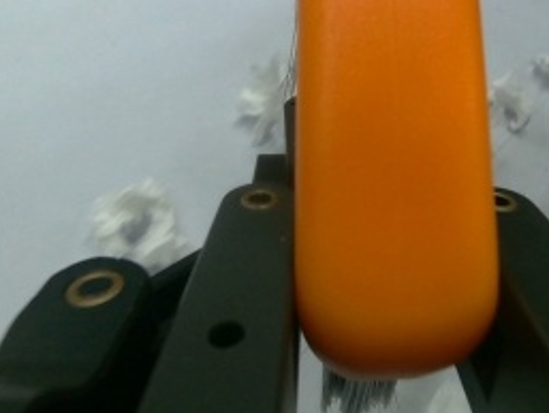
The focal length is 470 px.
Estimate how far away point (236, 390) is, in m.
0.048
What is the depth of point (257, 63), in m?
0.277
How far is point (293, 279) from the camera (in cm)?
6.7
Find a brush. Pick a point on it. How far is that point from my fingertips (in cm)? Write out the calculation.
Where the fingertips would meet: at (341, 155), depth ≈ 10.8 cm
Brush: at (391, 144), depth ≈ 6.7 cm
Forward = object depth - fingertip depth = 6.7 - 10.8 = -4.1 cm
Right of the fingertips ≈ 0.6 cm
Down from the fingertips ≈ 0.0 cm
Distance = √(forward² + right² + down²) = √((-4.1)² + 0.6² + 0.0²) = 4.1 cm
